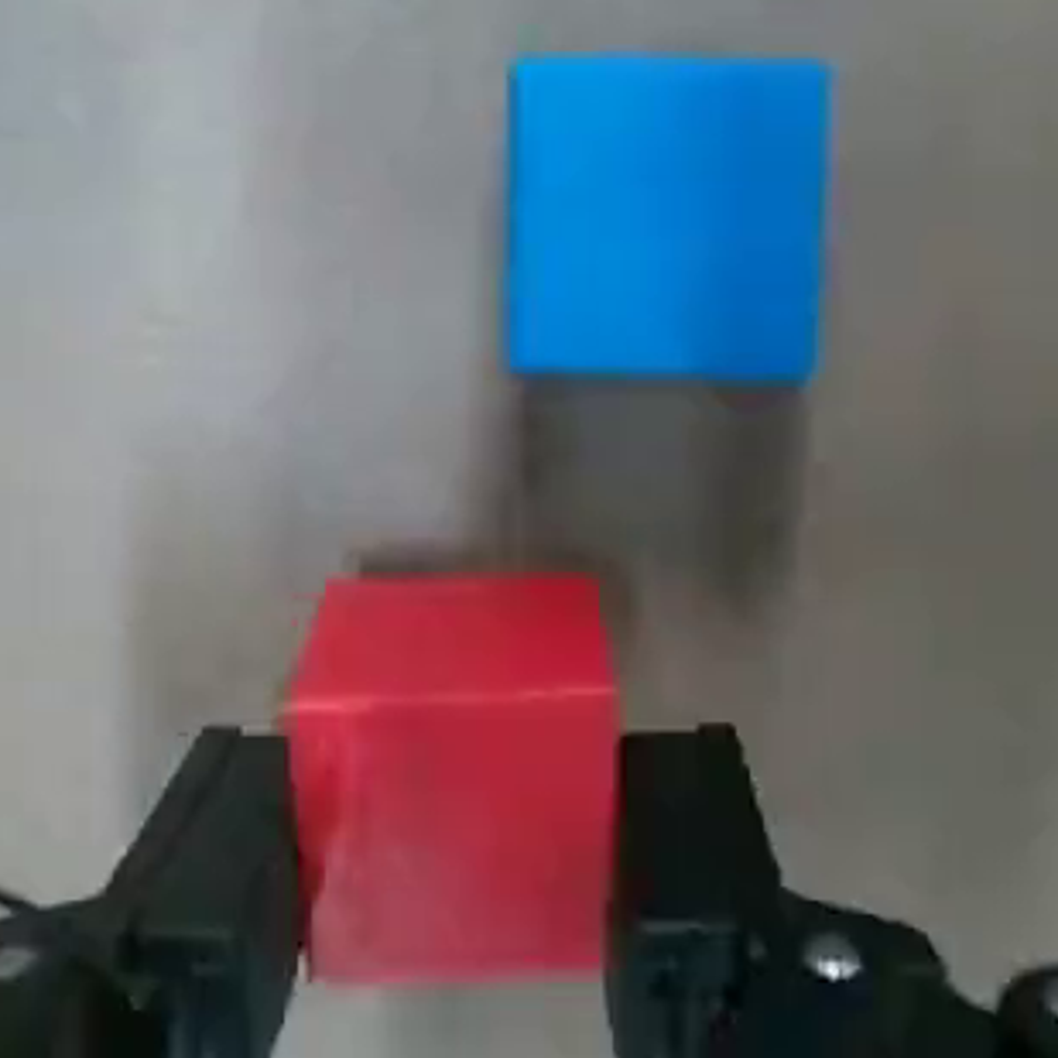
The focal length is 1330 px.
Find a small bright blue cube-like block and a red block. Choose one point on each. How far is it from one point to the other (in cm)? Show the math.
Small bright blue cube-like block: pixel (669, 172), depth: about 14.3 cm
Red block: pixel (450, 703), depth: about 12.9 cm
Gap in the image plane: about 5.8 cm
Depth gap = 14.3 - 12.9 = 1.4 cm
Distance = sqrt(gap in the image plane^2 + depth gap^2) = sqrt(5.8^2 + 1.4^2) = 6.0 cm
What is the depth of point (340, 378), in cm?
18.3
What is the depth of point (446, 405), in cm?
18.4
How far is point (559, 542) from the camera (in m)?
0.186
